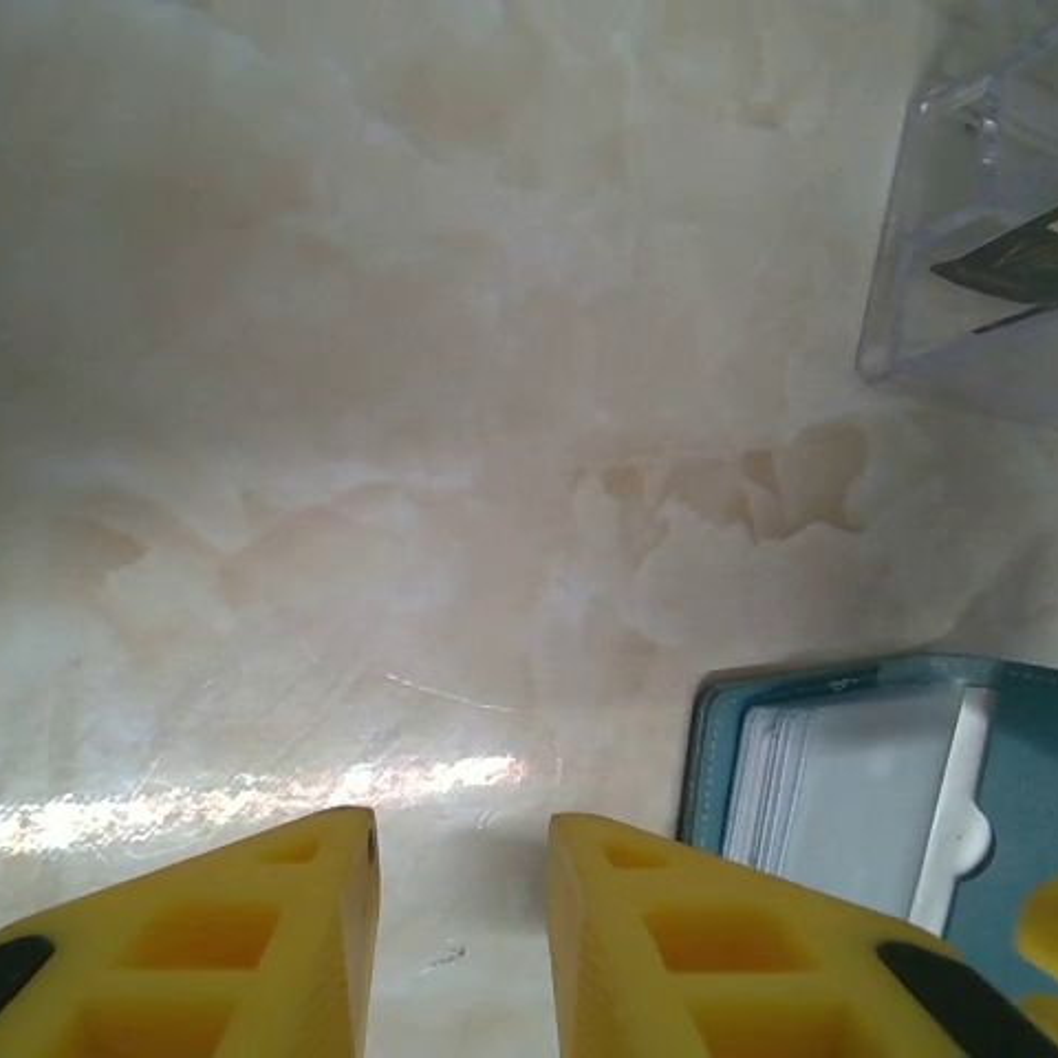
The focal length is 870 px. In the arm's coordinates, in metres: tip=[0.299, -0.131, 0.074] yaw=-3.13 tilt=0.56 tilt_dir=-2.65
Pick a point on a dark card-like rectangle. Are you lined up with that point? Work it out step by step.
Dark card-like rectangle: at (1041, 256)
Spot straight below the gripper: (284, 671)
Error right in the picture ~ 0.157 m
Error up in the picture ~ 0.073 m
Picture right, in the arm's axes = (cos(yaw), sin(yaw)) = (cos(-3.13), sin(-3.13)) = (-1.000, -0.012)
Picture up, in the arm's axes = (-sin(yaw), cos(yaw)) = (0.012, -1.000)
Move = error right * picture right + error up * picture up = 0.157 * (-1.000, -0.012) + 0.073 * (0.012, -1.000) = (-0.156, -0.075) m
New position = tip + move = (0.299, -0.131) + (-0.156, -0.075) = (0.143, -0.206) m
Distance to move = sqrt((-0.156)**2 + (-0.075)**2) = 0.173 m
Lined up (within 0.02 m)? 0.173 >= 0.02, so no
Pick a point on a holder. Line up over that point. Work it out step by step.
Holder: at (869, 774)
Spot straight below the gripper: (284, 671)
Error right in the picture ~ 0.142 m
Error up in the picture ~ -0.049 m
Picture right, in the arm's axes = (cos(yaw), sin(yaw)) = (cos(-3.13), sin(-3.13)) = (-1.000, -0.012)
Picture up, in the arm's axes = (-sin(yaw), cos(yaw)) = (0.012, -1.000)
Move = error right * picture right + error up * picture up = 0.142 * (-1.000, -0.012) + (-0.049) * (0.012, -1.000) = (-0.143, 0.047) m
New position = tip + move = (0.299, -0.131) + (-0.143, 0.047) = (0.156, -0.084) m
Distance to move = sqrt((-0.143)**2 + 0.047**2) = 0.151 m
Already lined up (within 0.02 m)? 0.151 >= 0.02, so no
